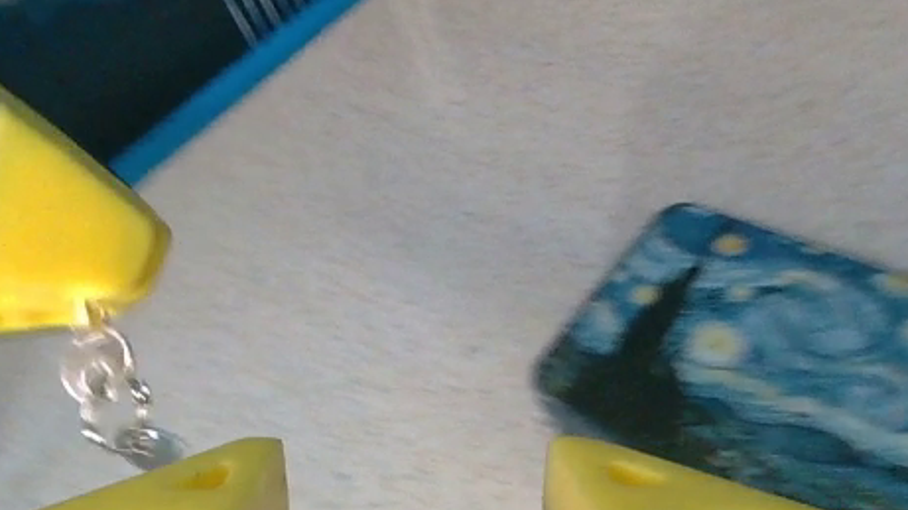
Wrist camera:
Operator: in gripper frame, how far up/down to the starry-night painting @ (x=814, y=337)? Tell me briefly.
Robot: You'd move 0.121m down.
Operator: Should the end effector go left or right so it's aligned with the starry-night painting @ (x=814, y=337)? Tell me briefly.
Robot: Easy: right.
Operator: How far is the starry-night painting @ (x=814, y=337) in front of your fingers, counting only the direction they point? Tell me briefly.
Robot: I'd say 0.186m.
